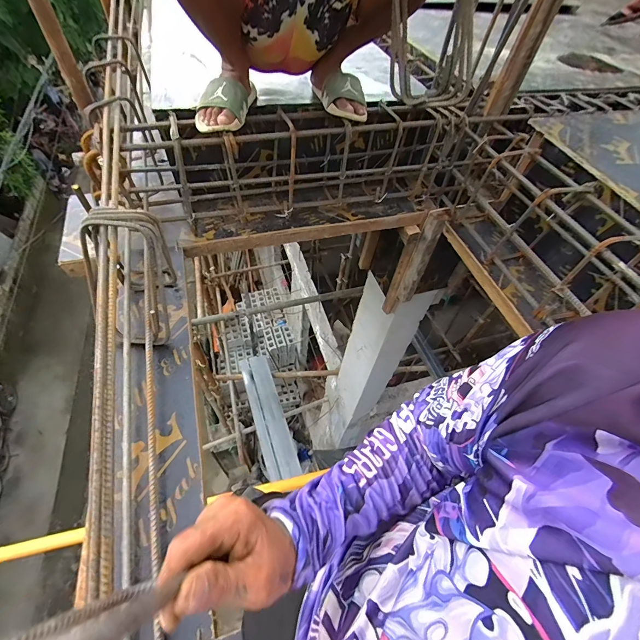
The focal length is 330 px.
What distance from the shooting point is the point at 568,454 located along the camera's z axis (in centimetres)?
16.6

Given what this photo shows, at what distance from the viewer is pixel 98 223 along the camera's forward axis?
23.26 inches

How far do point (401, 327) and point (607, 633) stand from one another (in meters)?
1.770

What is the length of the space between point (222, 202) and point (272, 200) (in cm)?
16.4

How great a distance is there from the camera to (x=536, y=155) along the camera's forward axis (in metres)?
0.928

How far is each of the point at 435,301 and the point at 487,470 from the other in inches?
62.23

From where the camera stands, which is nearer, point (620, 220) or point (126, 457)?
point (126, 457)

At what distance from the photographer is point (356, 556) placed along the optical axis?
35.3cm

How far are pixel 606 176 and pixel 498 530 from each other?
1.055 meters

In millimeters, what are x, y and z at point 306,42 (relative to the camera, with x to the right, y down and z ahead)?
(-34, -698, 825)

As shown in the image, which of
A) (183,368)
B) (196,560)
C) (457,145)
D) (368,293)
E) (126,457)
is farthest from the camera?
(368,293)

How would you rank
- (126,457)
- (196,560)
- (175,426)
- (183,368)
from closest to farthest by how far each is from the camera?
(196,560)
(126,457)
(175,426)
(183,368)

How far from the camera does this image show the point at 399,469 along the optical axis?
1.073ft

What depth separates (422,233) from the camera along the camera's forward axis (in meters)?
1.186

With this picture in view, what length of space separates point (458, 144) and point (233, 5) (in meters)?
0.770

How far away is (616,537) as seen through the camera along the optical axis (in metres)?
0.139

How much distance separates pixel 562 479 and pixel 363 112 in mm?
981

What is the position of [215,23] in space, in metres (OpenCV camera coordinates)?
(-0.227, -0.643, 0.711)

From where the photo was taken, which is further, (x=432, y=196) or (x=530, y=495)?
(x=432, y=196)

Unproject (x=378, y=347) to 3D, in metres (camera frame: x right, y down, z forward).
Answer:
(0.353, 0.167, 1.986)

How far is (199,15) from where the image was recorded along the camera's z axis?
68.4cm

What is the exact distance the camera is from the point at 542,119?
102.6 centimetres

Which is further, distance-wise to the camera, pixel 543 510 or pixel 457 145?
pixel 457 145
